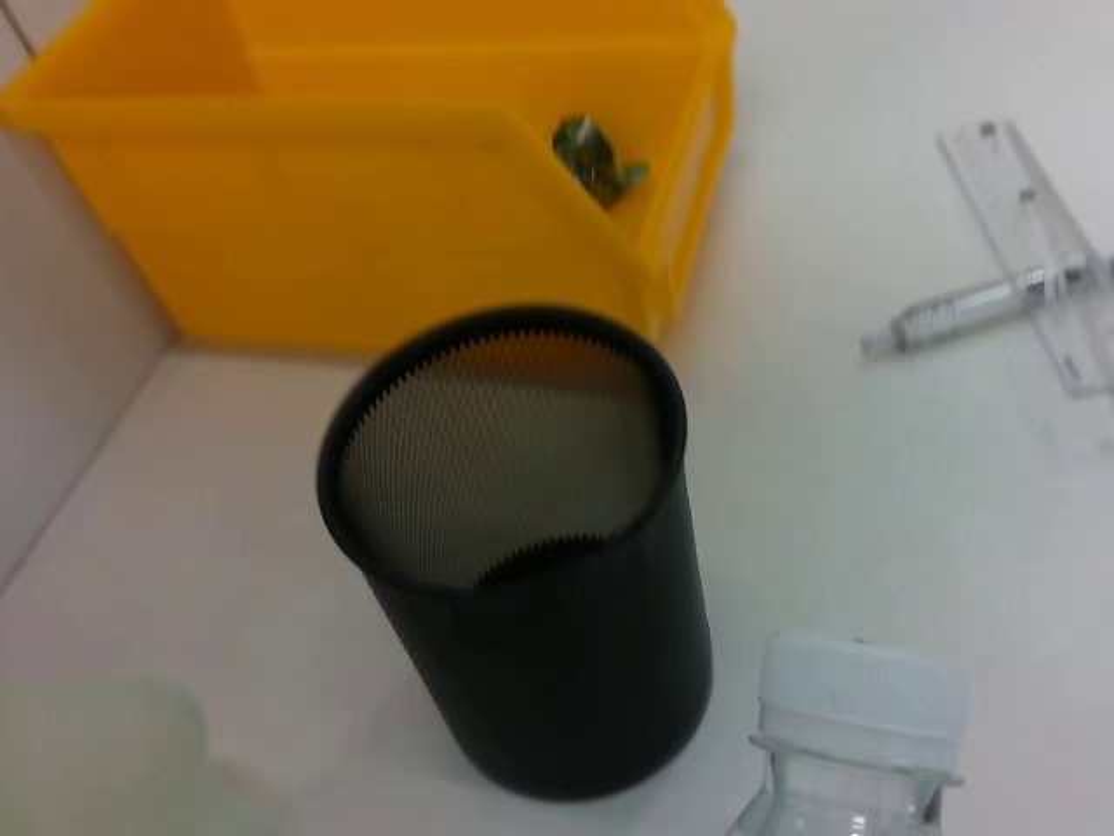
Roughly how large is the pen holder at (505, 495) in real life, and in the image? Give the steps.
Actual span ≈ 12.6 cm
Edge pixels: (486, 313), (538, 795)
Apparent span = √((538 - 486)² + (795 - 313)²) = 485 px
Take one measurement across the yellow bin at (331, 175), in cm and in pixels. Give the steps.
Actual span ≈ 22.6 cm
Edge pixels: (73, 175), (718, 175)
Apparent span = 718 - 73 = 645 px
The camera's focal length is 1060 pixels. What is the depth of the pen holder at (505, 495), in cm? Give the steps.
Distance = focal length · actual span / apparent span = 1060 · 12.6 / 485 = 27.5 cm
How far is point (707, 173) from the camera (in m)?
0.390
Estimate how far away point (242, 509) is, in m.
0.373
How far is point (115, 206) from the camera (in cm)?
37.6
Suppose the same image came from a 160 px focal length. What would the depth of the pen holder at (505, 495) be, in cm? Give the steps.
Distance = focal length · actual span / apparent span = 160 · 12.6 / 485 = 4.2 cm
